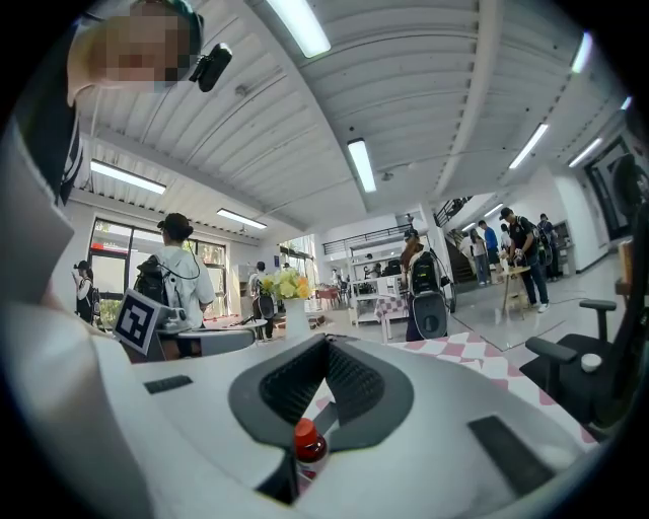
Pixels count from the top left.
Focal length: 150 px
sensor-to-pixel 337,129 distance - 1.64 meters
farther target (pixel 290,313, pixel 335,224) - Pixel 335,224
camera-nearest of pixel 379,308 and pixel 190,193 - Pixel 379,308
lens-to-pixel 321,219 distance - 4.22 meters
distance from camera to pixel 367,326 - 3.05 meters
